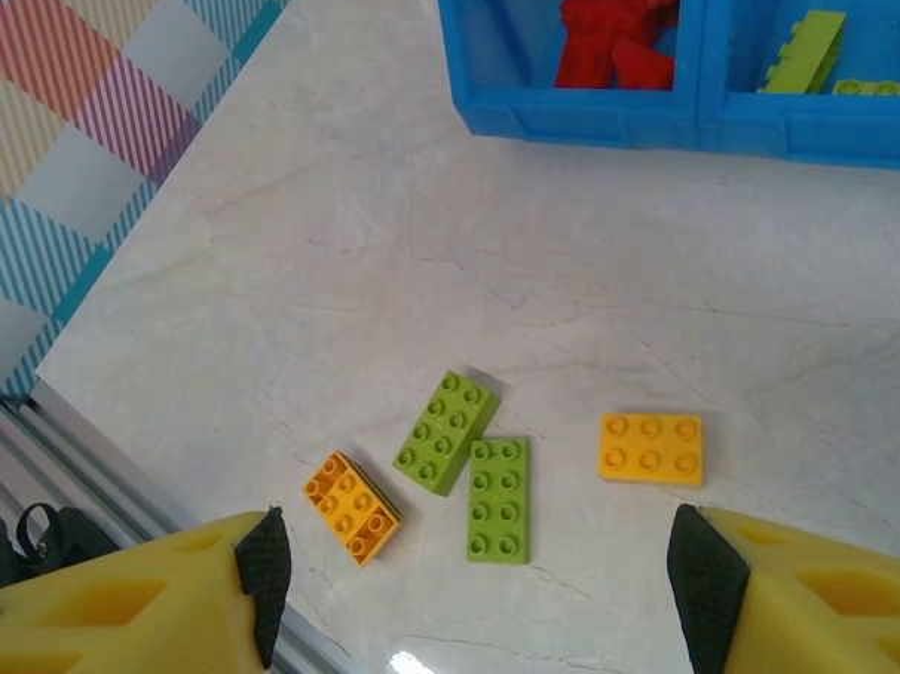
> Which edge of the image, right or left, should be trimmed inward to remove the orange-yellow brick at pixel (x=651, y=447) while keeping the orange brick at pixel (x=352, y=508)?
Right
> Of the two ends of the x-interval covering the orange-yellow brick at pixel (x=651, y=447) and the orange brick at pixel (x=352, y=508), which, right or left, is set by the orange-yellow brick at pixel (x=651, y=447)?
Right
